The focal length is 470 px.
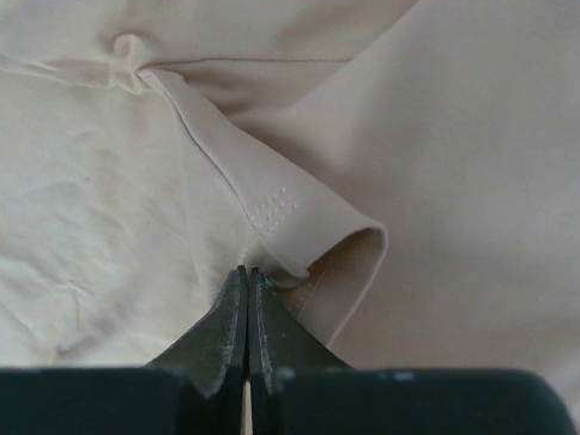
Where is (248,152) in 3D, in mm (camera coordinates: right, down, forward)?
(-14, -22, 158)

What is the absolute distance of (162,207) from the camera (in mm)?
193

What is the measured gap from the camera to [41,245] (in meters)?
0.209

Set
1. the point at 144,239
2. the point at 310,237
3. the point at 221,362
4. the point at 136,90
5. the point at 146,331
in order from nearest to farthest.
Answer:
1. the point at 221,362
2. the point at 310,237
3. the point at 136,90
4. the point at 144,239
5. the point at 146,331

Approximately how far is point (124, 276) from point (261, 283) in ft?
0.343

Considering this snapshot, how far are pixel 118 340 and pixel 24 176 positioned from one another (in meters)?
0.091

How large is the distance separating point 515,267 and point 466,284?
0.060 ft

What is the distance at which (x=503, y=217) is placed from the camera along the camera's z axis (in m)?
0.172

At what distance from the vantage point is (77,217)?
0.656 ft

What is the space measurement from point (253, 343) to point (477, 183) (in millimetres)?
113

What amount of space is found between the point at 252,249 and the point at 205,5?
0.085 metres

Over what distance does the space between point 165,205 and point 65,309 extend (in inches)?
3.33

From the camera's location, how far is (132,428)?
3.1cm

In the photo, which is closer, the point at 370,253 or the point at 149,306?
the point at 370,253

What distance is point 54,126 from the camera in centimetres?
18.4

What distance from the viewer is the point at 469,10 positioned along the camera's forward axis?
149 mm

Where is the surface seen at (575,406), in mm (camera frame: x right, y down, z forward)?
(111, 74, 190)

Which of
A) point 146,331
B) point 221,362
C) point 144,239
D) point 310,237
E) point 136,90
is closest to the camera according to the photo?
point 221,362

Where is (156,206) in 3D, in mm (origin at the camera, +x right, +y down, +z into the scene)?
(-56, -5, 193)

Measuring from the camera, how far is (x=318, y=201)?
0.153 meters

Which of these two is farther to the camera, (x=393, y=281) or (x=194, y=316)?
(x=194, y=316)

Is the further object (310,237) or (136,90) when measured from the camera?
(136,90)

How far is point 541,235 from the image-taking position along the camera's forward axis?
0.173 metres
